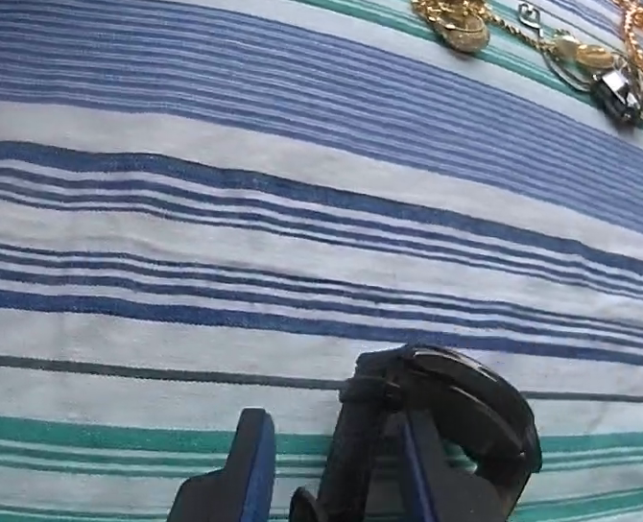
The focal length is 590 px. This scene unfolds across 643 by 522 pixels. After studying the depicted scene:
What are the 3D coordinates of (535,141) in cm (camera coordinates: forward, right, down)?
(22.6, 8.6, -4.9)

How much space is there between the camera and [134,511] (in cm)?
12.0

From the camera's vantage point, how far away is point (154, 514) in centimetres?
12.2

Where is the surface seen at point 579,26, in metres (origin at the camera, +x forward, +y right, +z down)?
(0.290, 0.143, -0.132)

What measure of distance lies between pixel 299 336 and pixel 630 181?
0.181 metres

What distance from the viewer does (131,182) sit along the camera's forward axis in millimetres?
153

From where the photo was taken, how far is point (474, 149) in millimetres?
209

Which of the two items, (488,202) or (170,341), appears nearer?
(170,341)

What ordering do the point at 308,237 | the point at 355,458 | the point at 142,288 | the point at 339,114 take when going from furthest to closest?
the point at 339,114 → the point at 308,237 → the point at 142,288 → the point at 355,458

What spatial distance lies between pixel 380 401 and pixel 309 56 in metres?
0.128

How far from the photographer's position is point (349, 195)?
17.9 cm

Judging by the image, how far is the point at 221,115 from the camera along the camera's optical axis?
0.568 feet

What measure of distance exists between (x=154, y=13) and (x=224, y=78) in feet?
0.118

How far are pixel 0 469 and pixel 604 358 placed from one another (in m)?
0.190

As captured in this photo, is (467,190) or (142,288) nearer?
(142,288)

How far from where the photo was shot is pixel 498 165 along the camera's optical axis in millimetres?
210

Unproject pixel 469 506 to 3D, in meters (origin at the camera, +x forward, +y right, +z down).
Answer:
(0.085, 0.023, 0.038)

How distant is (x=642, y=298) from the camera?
0.213m

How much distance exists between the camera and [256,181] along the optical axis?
168 millimetres

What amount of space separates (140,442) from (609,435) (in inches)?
5.91

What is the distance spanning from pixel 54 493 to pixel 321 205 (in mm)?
107

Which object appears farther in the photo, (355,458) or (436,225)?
(436,225)

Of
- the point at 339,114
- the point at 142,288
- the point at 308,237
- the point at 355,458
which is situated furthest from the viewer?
the point at 339,114
